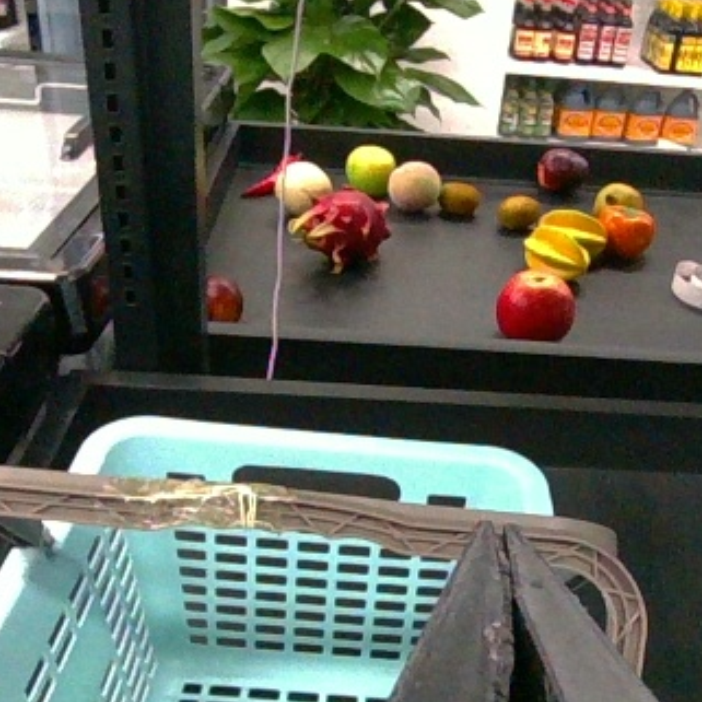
In the gripper's forward direction, the gap from the tips to the basket at [31, 681] measures 22 cm.
To reach the basket at [31, 681], the hand has to go left.
